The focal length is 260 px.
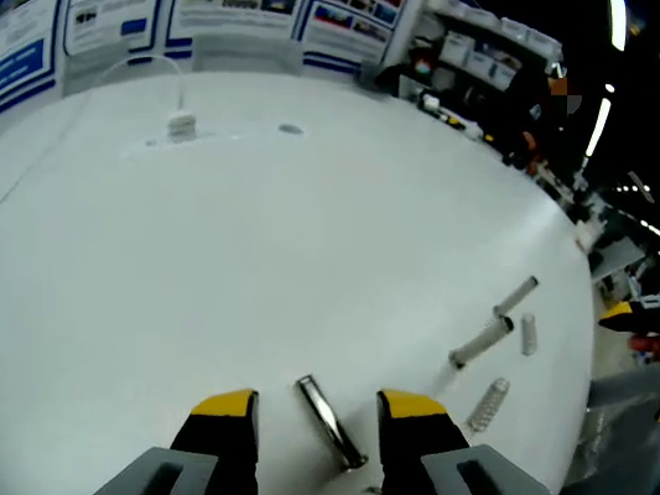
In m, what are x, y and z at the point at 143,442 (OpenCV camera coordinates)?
(-0.096, 0.100, 0.081)

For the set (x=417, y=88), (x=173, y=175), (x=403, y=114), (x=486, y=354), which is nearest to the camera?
(x=486, y=354)

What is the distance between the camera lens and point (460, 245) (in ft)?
0.991

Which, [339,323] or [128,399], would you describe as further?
[339,323]

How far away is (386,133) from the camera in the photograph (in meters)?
0.550

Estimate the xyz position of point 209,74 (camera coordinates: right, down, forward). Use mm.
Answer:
(-364, -559, 638)

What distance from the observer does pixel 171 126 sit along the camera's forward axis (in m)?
0.255

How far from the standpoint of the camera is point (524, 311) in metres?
0.261

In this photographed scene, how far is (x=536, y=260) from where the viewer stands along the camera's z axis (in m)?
0.384

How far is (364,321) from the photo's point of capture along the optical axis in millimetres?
183

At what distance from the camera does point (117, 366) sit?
103mm

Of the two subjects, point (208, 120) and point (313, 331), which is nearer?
point (313, 331)

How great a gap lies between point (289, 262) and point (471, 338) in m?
0.173

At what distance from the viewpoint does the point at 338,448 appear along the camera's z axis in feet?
0.350

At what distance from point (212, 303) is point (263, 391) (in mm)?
65

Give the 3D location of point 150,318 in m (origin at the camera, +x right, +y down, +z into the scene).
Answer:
(-0.112, 0.043, 0.132)

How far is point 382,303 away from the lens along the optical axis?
7.85 inches

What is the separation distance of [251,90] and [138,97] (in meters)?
0.278

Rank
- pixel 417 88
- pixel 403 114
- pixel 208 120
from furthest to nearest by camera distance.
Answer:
1. pixel 417 88
2. pixel 403 114
3. pixel 208 120

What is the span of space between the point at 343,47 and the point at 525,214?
2.182 meters

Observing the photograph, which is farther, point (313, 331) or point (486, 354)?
point (486, 354)

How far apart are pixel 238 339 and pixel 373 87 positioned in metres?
0.991

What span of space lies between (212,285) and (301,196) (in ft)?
0.453
